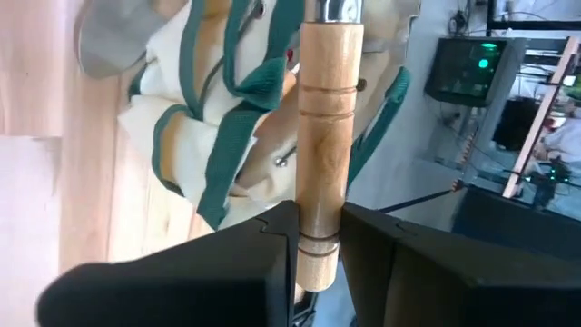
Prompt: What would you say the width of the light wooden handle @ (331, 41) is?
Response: around 0.6 in

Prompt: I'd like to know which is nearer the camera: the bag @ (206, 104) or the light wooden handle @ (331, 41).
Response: the light wooden handle

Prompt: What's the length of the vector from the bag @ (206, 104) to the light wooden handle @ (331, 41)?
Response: around 4.0 in

